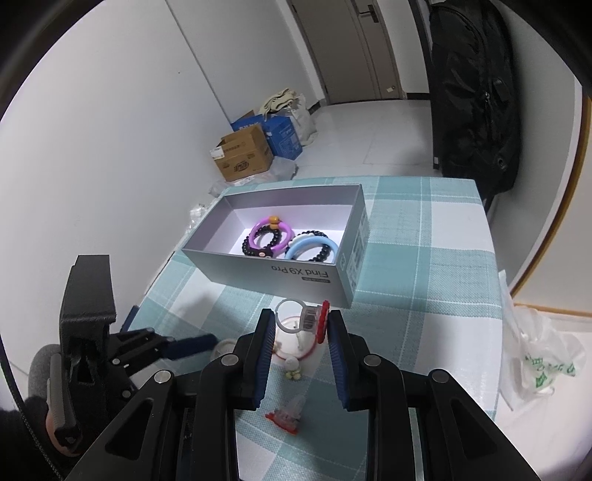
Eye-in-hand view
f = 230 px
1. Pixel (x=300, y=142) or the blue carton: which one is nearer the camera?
The blue carton
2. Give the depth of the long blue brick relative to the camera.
Can't see any long blue brick
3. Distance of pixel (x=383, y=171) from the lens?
1013 mm
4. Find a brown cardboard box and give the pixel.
(x=242, y=157)
